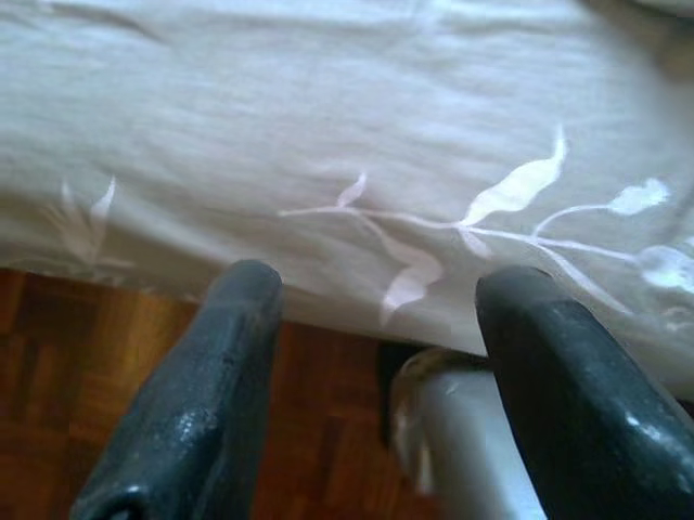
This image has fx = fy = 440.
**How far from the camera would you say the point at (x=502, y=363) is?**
around 92 millimetres

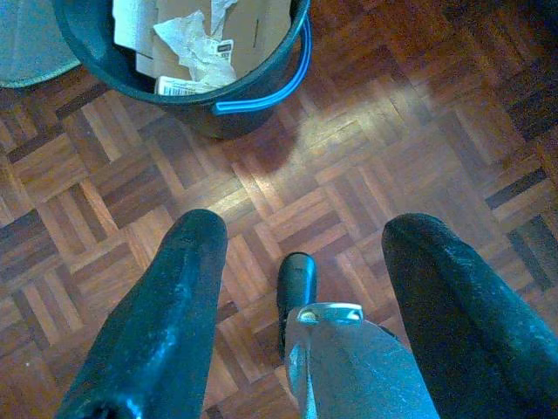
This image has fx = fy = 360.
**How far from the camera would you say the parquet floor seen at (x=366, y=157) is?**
around 656 millimetres

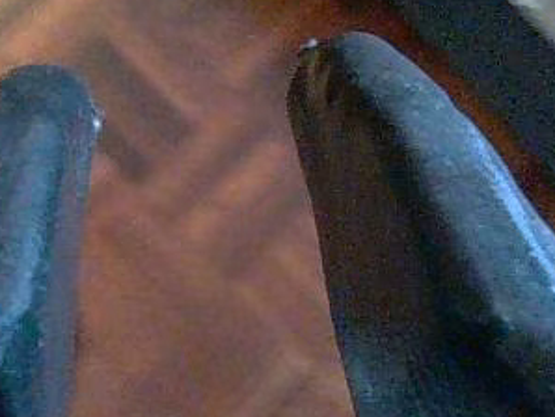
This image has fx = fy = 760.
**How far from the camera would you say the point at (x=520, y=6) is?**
around 570 millimetres

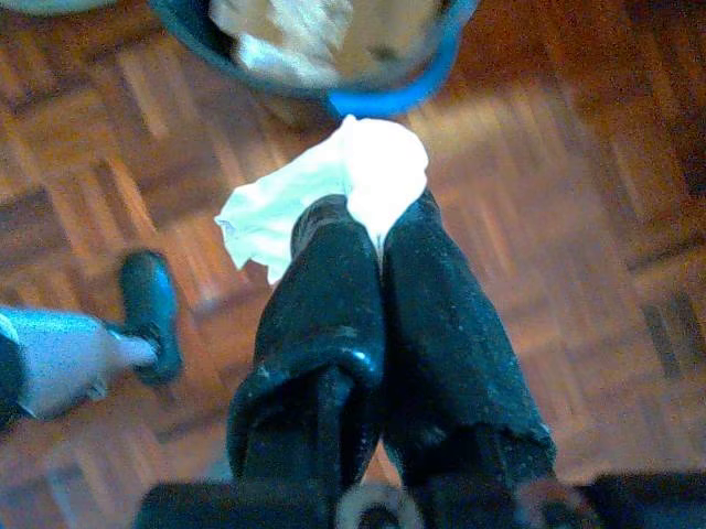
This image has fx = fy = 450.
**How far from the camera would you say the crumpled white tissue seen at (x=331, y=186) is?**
around 91 millimetres

